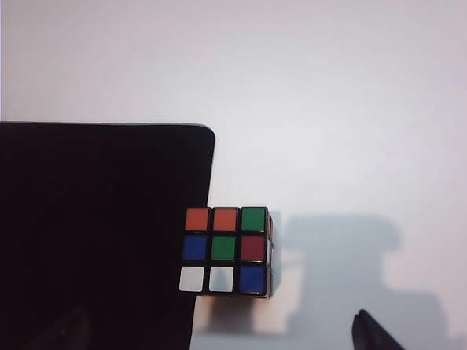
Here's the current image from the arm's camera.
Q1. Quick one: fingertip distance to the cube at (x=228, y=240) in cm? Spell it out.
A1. Fourteen centimetres.

